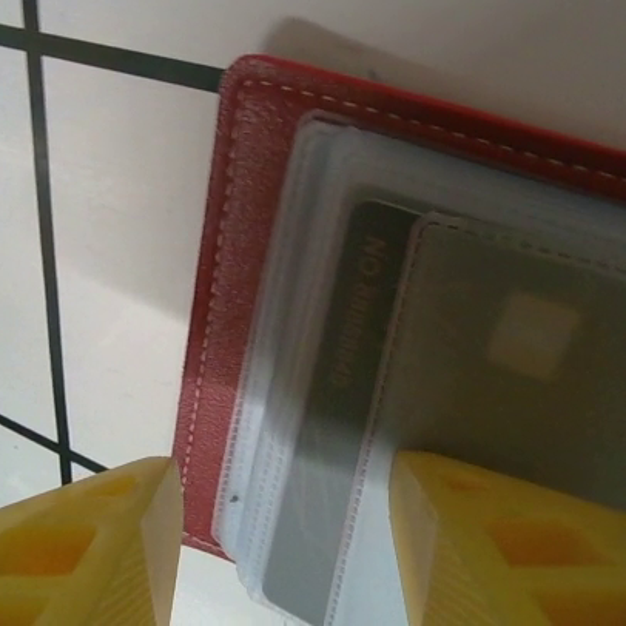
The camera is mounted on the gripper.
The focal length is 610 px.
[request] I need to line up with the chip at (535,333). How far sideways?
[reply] 3.1 cm to the right
